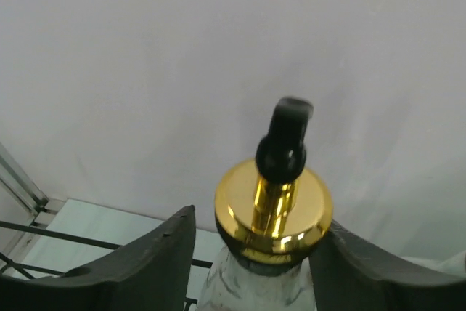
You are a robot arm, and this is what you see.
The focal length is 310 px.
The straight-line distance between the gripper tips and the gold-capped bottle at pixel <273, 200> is 0.06 metres.
